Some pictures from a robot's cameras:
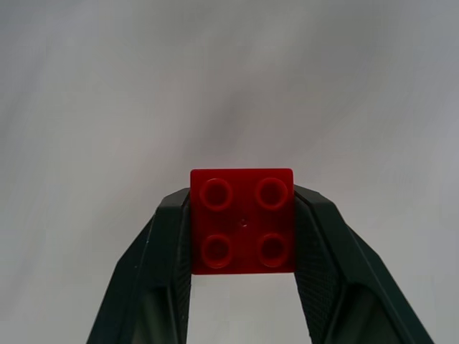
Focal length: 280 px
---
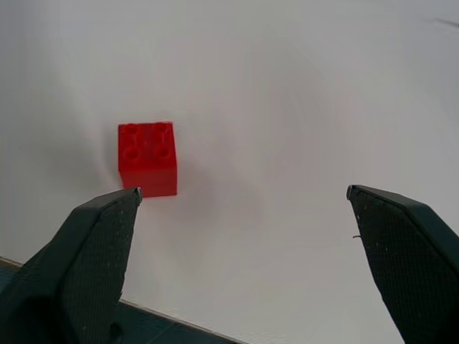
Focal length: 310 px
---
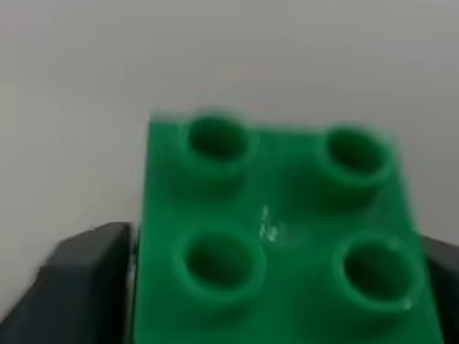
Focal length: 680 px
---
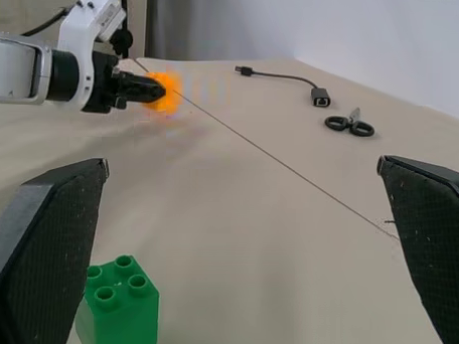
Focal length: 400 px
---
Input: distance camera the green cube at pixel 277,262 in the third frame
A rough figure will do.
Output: 7cm
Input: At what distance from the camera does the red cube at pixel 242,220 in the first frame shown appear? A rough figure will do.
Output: 8cm
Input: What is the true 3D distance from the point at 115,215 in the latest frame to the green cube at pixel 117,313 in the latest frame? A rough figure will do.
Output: 13cm
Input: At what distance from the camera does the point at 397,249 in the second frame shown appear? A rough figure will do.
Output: 7cm
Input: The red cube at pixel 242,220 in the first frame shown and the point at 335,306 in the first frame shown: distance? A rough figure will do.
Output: 3cm
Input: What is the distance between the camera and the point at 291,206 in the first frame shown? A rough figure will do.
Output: 8cm
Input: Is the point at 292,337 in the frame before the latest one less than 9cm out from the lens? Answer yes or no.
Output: Yes
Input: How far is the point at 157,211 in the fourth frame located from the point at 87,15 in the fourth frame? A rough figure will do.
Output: 20cm
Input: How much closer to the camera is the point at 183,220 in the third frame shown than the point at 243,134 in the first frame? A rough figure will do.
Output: 9cm
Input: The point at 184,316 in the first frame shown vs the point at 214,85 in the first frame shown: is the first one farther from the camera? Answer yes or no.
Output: No
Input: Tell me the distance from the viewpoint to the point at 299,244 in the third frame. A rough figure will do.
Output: 8cm
